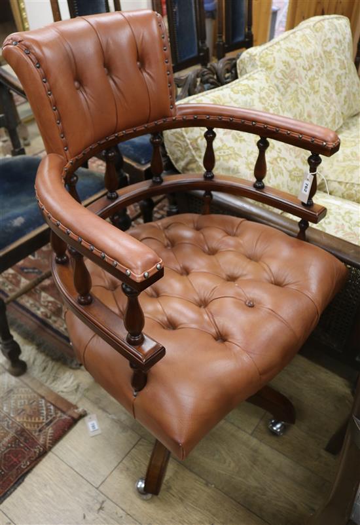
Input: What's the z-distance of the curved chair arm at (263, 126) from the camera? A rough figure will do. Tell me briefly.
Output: Around 1.5m.
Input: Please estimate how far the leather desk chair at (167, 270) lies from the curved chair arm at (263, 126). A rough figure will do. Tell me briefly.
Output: It comes to 0.4m.
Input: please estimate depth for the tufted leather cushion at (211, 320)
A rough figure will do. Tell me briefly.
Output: That's 1.4m.
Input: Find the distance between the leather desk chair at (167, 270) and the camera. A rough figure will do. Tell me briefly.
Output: It's 1.5m away.
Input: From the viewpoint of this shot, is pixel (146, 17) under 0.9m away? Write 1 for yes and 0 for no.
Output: 0
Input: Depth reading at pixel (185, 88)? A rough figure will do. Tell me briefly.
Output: Looks like 1.8m.
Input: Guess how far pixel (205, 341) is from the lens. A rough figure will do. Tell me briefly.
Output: It's roughly 1.3m from the lens.
